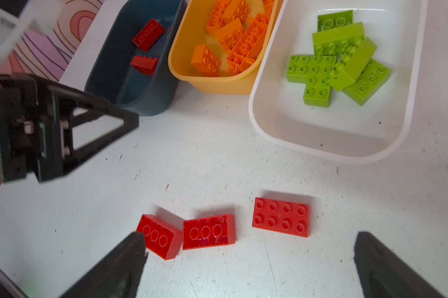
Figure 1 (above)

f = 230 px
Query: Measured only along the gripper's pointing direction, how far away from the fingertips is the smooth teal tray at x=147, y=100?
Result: 269 millimeters.
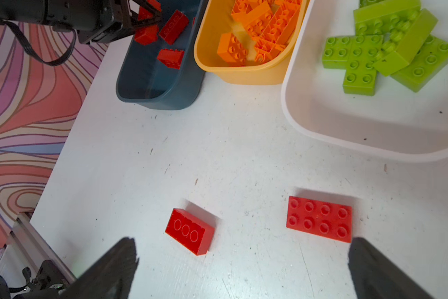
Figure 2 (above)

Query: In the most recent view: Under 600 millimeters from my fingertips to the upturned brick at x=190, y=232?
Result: Yes.
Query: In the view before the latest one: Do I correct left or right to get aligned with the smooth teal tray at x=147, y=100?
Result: Left.
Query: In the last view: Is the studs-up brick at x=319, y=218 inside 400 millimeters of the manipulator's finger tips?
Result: Yes.
